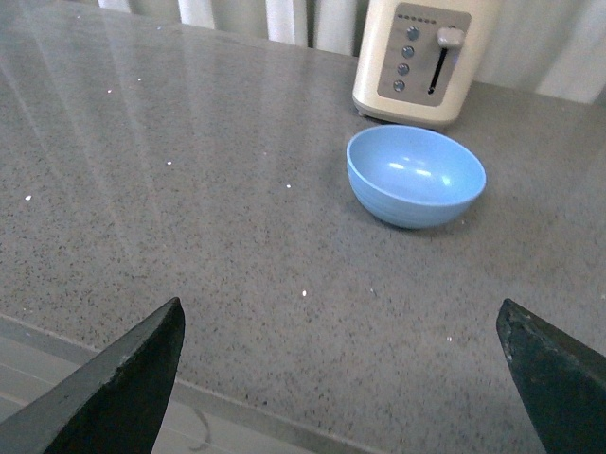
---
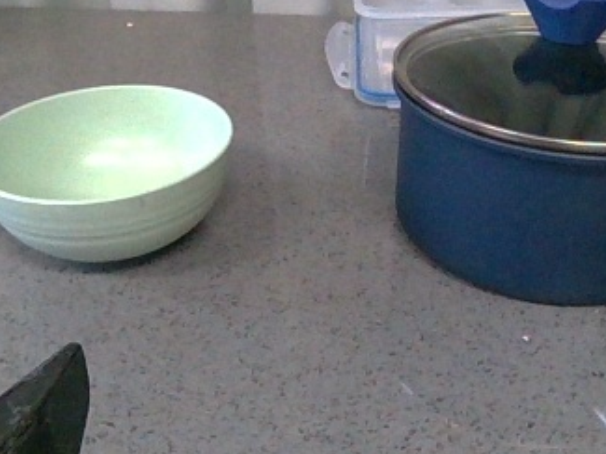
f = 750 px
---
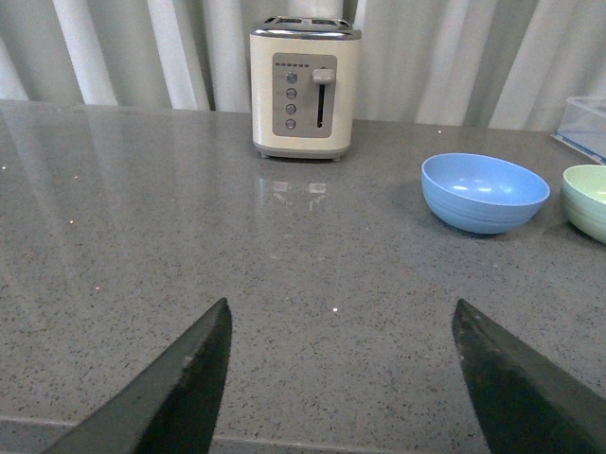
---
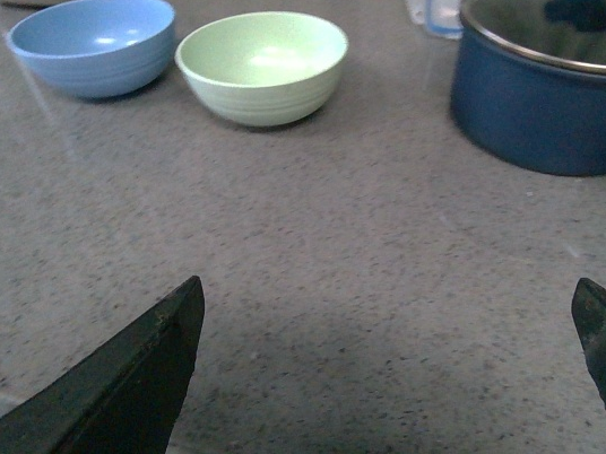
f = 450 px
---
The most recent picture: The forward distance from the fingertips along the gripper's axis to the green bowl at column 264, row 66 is 13.1 in.
